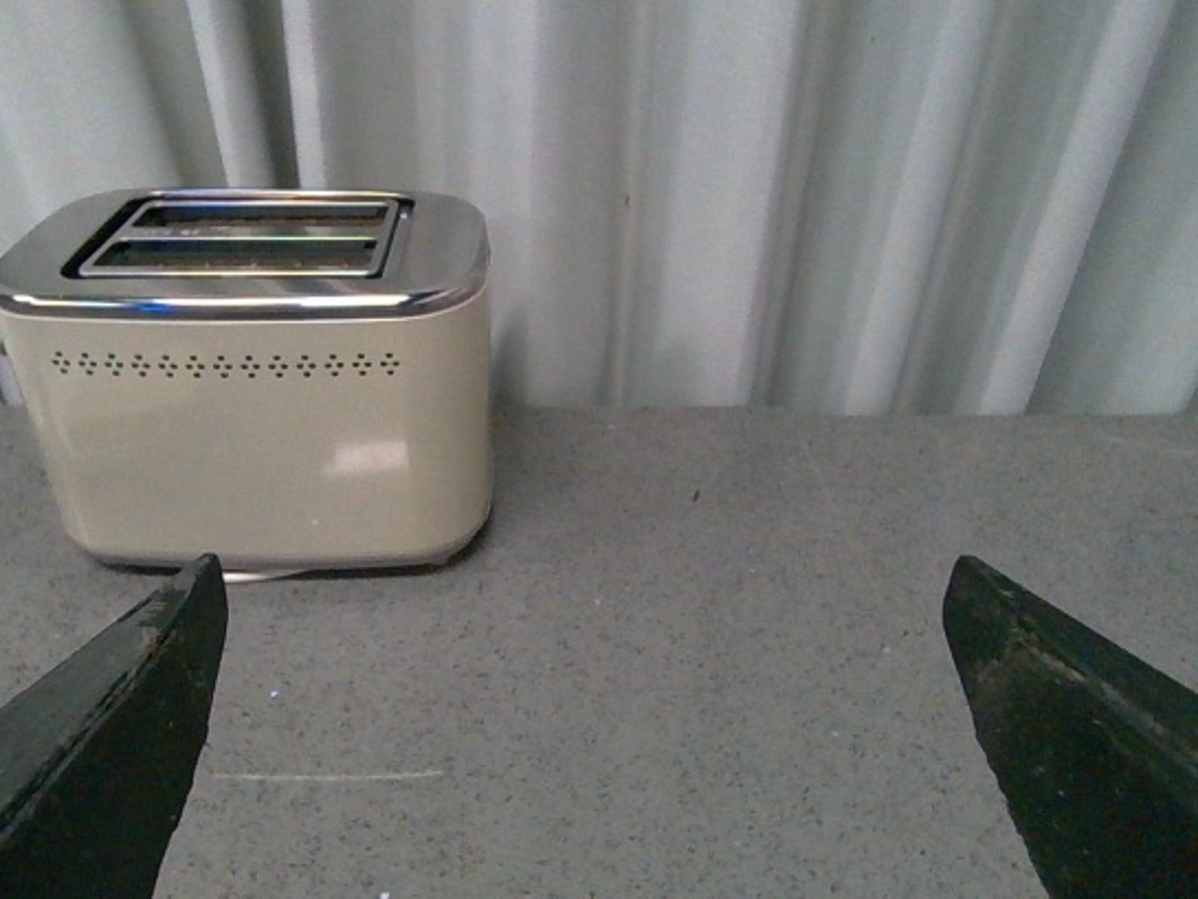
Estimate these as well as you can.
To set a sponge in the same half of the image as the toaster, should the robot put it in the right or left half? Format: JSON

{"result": "left"}

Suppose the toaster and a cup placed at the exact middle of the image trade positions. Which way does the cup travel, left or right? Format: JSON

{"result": "left"}

